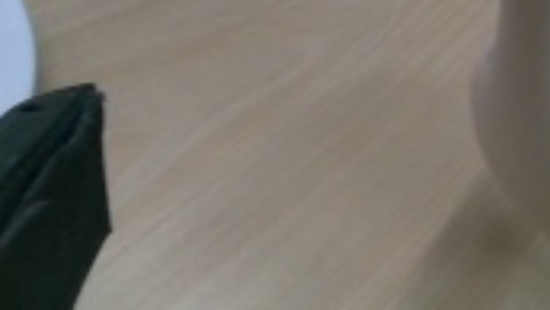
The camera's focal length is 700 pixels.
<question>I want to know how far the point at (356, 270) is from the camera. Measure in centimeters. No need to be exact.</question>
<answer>21 centimeters</answer>
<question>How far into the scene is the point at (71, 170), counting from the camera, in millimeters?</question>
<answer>87 millimeters</answer>
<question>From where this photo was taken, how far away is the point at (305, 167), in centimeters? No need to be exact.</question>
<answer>23 centimeters</answer>
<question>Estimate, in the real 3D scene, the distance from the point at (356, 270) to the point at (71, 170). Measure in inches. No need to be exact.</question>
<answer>5 inches</answer>
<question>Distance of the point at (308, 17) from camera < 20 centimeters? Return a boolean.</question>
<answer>false</answer>
